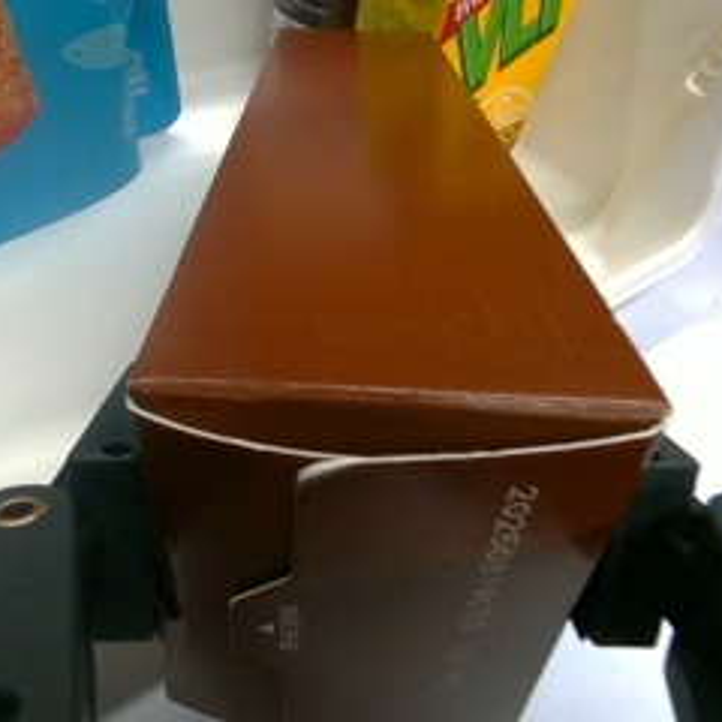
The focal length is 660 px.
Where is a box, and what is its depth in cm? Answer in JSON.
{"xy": [398, 404], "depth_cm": 5.7}
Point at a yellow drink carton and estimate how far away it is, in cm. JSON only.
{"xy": [494, 37], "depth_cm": 21.7}
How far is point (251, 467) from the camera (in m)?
0.062
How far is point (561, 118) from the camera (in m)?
0.253
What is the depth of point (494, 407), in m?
0.057
